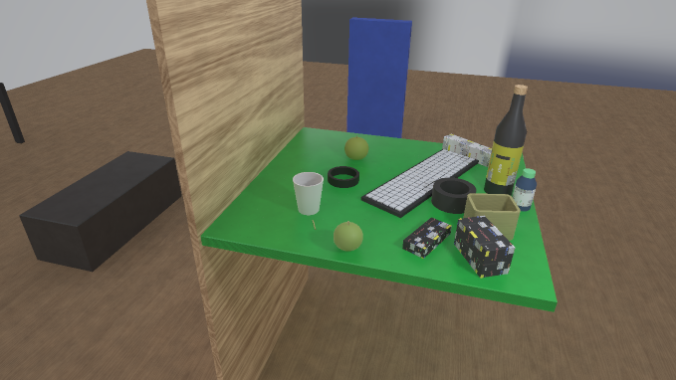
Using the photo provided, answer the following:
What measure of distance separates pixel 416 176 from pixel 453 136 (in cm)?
28.4

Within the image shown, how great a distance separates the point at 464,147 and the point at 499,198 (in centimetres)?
38.2

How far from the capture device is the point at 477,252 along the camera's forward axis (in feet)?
2.964

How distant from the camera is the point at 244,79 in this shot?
3.687 feet

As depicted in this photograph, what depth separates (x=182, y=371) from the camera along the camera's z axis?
157.1cm

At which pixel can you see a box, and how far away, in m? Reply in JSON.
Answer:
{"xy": [426, 237], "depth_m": 0.984}

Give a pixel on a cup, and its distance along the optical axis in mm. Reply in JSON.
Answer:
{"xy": [308, 193], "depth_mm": 1064}

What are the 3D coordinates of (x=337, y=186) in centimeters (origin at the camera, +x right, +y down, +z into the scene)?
(-0.1, -1.0, 123.3)

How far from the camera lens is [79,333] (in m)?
1.716

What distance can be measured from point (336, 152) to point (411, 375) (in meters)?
0.852

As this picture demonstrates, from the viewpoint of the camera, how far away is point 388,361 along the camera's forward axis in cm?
162.0

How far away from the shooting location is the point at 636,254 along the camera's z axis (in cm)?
221.1

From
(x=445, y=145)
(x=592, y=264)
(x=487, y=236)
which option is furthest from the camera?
(x=592, y=264)

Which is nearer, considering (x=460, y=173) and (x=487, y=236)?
(x=487, y=236)

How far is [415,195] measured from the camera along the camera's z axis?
1.167 meters

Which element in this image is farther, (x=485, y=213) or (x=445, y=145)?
(x=445, y=145)

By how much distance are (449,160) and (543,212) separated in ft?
4.872

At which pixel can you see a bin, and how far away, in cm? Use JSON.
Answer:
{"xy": [495, 218], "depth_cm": 99.3}

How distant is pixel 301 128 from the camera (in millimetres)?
1616

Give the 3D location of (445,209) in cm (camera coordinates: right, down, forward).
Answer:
(28.1, 5.0, 112.3)
